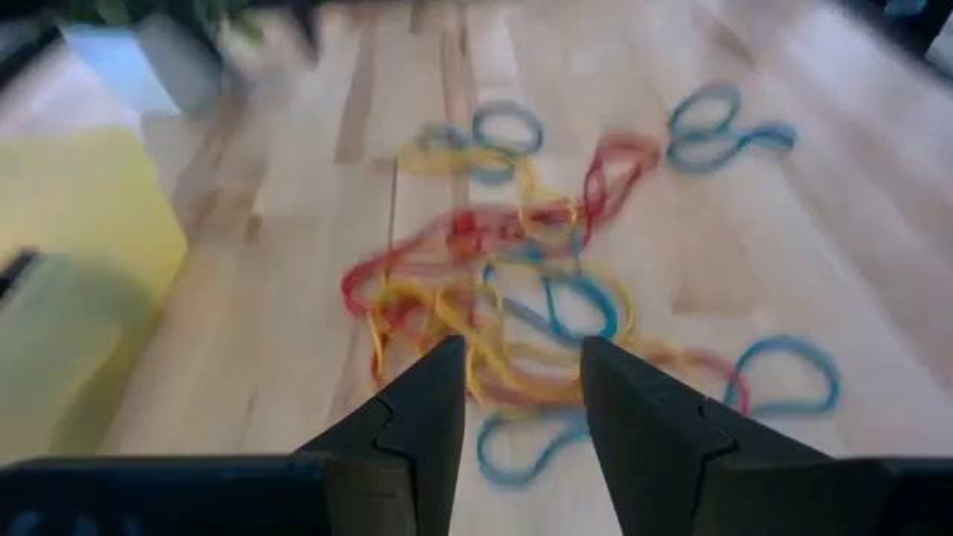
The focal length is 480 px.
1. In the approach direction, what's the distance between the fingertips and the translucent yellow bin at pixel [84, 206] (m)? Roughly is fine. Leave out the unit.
0.09
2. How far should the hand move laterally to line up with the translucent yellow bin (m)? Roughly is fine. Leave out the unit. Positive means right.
-0.17
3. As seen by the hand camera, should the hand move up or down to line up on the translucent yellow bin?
up
